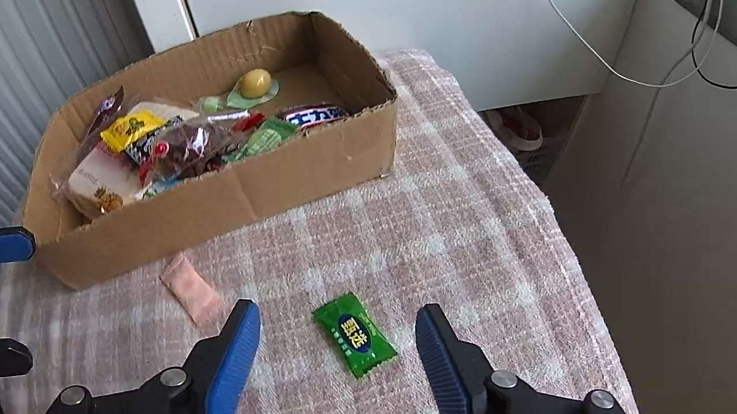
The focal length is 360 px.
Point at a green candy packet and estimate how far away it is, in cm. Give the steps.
Position in the image: (343, 317)
Endpoints: (338, 344), (372, 320)
Apparent size = sqrt((372 - 338)**2 + (344 - 320)**2) = 42 px
True size ~ 2.2 cm
Depth = focal length * true size / apparent size = 360 * 2.2 / 42 = 18.9 cm
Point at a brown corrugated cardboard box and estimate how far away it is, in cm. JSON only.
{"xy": [318, 62], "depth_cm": 31.2}
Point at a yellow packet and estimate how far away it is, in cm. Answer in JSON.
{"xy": [125, 130], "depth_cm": 21.4}
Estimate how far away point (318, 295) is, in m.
0.196
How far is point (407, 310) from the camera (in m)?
0.185
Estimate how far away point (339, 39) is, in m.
0.253
